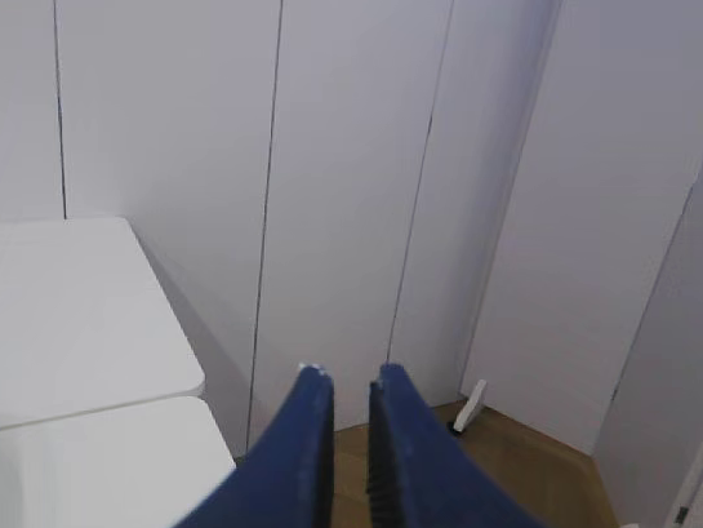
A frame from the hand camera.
Which sits further from the lens, the spot at pixel 320,94 or the wooden floor at pixel 520,471?
Answer: The wooden floor at pixel 520,471 is farther.
does the spot at pixel 354,377 sit further than 1 m away from the lens
Answer: Yes.
between the spot at pixel 45,177 and the spot at pixel 514,337 which is further from camera
Answer: The spot at pixel 514,337 is more distant.
Report the depth value at the spot at pixel 659,403. Measure in m.
Answer: I'd say 1.37 m.
What's the depth of the spot at pixel 640,171 in this frame, in m?
Answer: The depth is 1.40 m.
